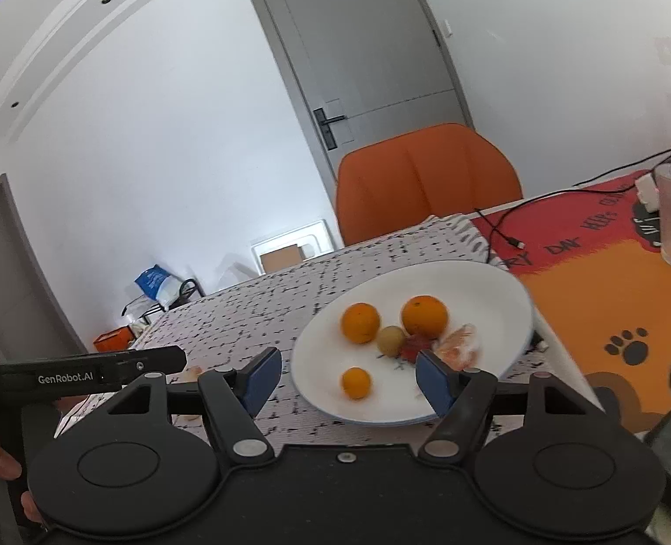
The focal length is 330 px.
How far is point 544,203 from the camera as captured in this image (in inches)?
18.55

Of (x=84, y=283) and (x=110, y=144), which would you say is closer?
(x=110, y=144)

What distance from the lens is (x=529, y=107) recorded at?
918mm

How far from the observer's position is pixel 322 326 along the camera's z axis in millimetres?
323

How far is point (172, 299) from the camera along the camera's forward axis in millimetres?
1899

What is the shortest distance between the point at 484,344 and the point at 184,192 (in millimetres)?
1983

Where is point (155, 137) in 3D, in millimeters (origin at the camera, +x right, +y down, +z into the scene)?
(-1129, -845, 1689)

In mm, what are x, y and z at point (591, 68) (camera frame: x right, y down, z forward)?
(634, -521, 502)

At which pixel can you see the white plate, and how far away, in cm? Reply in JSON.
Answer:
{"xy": [491, 285], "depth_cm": 27.1}

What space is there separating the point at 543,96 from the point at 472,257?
86.1 cm

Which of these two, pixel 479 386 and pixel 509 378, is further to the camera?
pixel 509 378

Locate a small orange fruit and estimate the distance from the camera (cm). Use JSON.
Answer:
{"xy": [356, 382], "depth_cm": 24.1}

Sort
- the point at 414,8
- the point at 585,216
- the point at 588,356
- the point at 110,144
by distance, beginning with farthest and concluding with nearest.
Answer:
the point at 110,144
the point at 414,8
the point at 585,216
the point at 588,356

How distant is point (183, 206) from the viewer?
186.6cm

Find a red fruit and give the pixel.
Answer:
(414,348)

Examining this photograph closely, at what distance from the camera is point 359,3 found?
132.4cm

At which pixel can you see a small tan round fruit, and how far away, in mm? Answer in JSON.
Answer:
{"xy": [390, 340], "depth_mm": 272}

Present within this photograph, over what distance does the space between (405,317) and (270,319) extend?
22.7cm

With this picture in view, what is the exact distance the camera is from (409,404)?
8.74 inches

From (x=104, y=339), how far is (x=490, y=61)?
3.12m

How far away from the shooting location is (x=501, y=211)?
509 mm
